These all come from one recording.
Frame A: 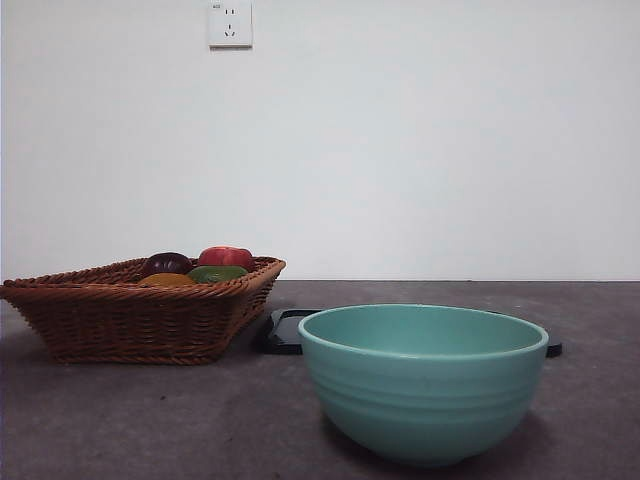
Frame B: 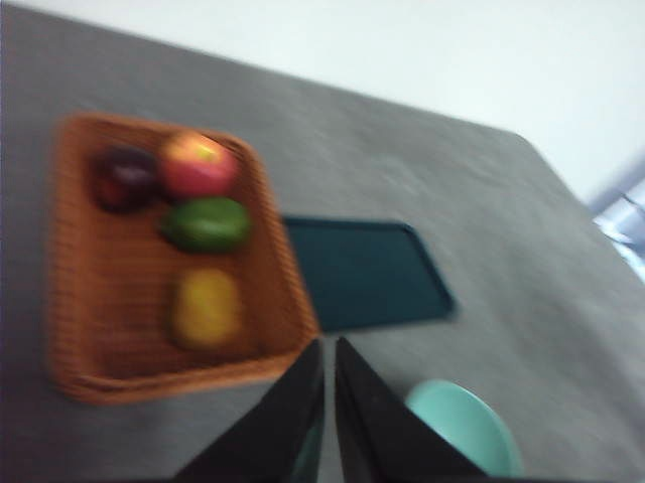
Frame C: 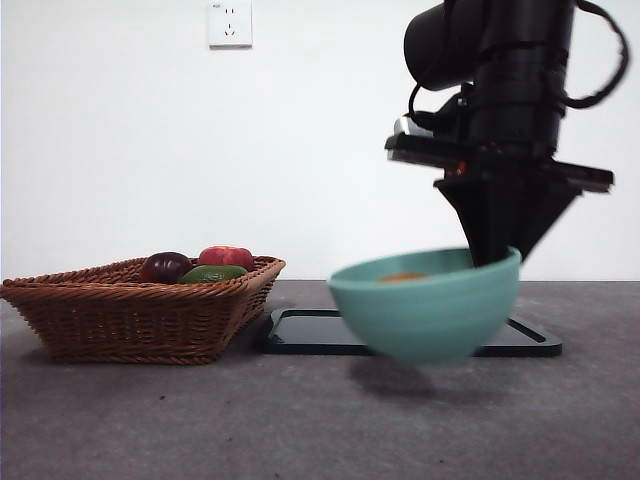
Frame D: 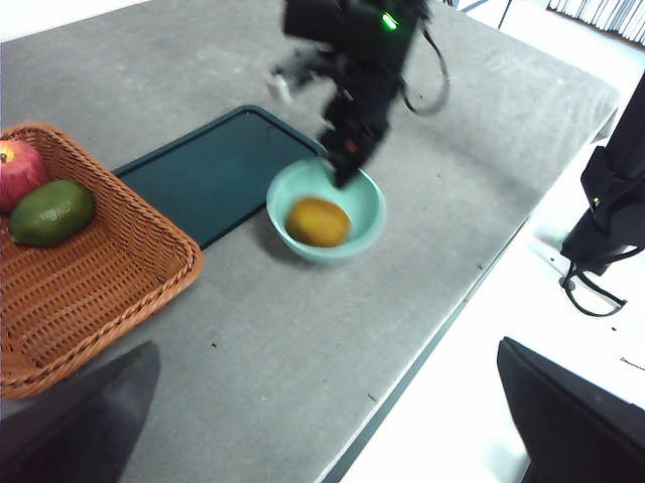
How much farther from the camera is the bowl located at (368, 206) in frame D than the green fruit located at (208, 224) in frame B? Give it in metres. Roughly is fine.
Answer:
0.10
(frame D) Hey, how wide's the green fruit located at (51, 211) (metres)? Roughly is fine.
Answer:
0.05
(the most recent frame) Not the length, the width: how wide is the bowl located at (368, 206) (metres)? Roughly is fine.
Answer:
0.13
